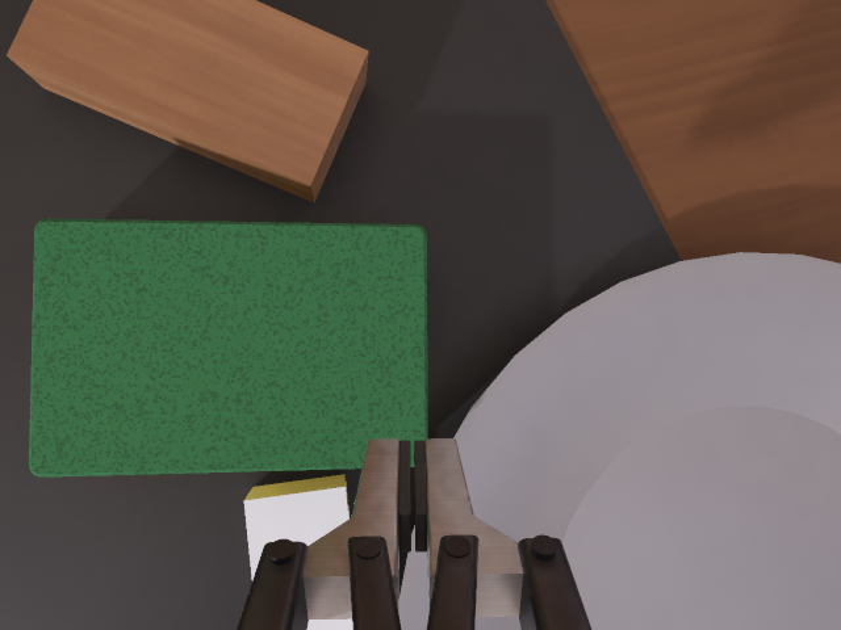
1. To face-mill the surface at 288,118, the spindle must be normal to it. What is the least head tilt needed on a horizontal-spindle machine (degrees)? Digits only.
90
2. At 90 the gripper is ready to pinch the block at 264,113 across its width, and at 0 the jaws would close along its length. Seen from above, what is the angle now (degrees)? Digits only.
23
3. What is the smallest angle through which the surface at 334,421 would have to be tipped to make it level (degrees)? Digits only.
0
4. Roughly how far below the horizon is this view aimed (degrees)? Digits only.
83
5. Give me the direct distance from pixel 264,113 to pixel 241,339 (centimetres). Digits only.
7
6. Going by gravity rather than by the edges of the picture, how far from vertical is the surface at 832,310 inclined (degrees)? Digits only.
75
